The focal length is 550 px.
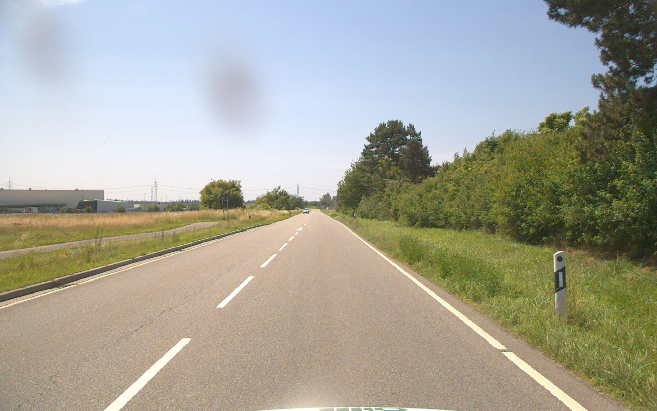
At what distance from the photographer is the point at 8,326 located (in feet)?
26.1

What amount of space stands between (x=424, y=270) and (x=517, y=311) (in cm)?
596

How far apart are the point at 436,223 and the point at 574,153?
65.4ft

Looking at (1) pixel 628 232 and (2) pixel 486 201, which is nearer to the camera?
(1) pixel 628 232

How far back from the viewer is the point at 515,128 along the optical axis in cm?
3290

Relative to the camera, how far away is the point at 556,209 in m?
16.7

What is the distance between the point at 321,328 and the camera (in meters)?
7.12

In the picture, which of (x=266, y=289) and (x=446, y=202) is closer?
(x=266, y=289)

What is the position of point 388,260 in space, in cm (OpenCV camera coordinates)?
(164, 163, 1640)

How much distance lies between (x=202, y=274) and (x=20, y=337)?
249 inches

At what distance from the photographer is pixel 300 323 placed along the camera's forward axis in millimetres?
7335

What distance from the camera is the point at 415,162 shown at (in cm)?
6973

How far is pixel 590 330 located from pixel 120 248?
18016 millimetres

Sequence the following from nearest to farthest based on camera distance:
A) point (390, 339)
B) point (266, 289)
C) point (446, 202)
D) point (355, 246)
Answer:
point (390, 339) → point (266, 289) → point (355, 246) → point (446, 202)

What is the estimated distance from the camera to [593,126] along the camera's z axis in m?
15.6

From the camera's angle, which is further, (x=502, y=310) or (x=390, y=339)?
(x=502, y=310)

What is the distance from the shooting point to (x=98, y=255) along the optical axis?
55.3 ft

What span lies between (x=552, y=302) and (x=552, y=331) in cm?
112

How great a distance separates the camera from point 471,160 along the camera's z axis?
31.9m

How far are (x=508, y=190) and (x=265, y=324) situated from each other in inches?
547

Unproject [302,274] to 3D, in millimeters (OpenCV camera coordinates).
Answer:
(-727, 1606, 12916)

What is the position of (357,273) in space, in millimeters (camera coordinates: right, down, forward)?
(549, 1599, 12955)

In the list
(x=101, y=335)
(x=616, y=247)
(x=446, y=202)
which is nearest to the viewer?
(x=101, y=335)
